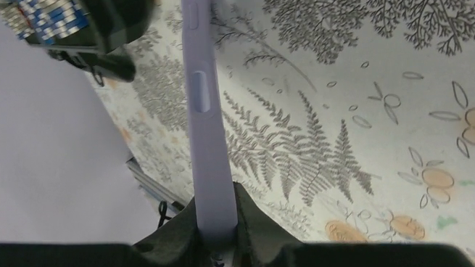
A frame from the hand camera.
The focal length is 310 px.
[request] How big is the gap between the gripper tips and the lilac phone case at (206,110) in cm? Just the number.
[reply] 5.5
